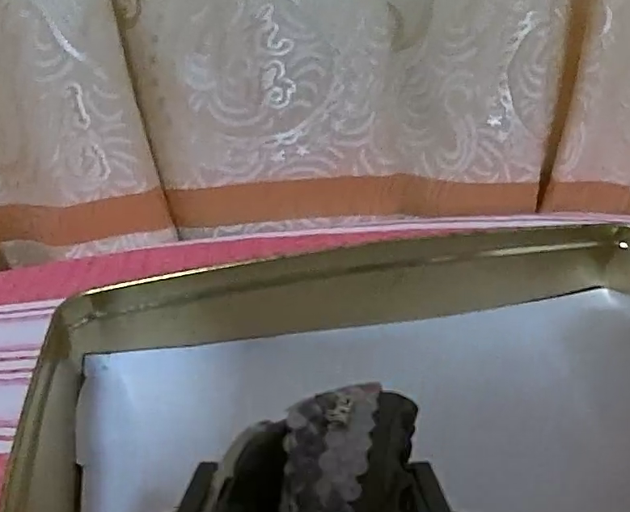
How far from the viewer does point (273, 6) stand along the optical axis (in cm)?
26.4

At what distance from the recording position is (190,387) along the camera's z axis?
194 mm

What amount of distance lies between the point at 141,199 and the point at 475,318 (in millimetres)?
222

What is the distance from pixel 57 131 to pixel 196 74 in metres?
0.09

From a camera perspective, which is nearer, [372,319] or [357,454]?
[357,454]

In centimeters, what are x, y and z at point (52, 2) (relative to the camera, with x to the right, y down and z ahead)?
(-14.7, -15.4, 23.0)

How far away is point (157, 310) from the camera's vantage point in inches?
7.79

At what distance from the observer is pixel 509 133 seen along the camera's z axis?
12.84 inches

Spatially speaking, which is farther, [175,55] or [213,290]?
[175,55]

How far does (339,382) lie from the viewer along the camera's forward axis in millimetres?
199

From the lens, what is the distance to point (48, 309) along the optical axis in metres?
0.27

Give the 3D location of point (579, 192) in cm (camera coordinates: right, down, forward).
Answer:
(20.9, -5.9, 35.4)

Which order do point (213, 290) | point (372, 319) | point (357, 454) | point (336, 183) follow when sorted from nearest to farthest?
point (357, 454), point (213, 290), point (372, 319), point (336, 183)

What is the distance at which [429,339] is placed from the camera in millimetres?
222

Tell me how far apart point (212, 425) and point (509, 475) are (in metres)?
0.12

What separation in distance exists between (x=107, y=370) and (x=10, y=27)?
219mm

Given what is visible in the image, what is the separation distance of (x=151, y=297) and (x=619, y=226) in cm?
23.7

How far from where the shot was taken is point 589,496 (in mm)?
143

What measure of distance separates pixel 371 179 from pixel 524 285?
0.14 meters

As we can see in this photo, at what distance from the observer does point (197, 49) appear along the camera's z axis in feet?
0.91

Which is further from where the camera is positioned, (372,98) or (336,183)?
(336,183)

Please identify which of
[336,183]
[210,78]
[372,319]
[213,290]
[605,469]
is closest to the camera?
[605,469]

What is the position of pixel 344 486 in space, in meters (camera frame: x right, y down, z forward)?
(0.006, 0.047, 0.093)
